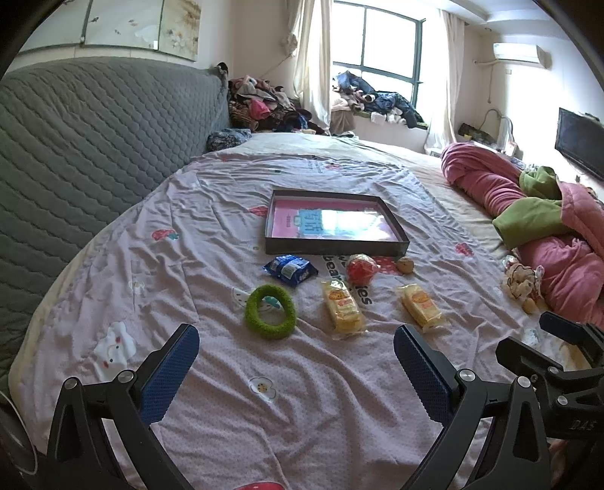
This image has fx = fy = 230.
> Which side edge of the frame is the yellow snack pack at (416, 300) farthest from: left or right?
left
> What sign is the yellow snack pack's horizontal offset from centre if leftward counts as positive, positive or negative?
negative
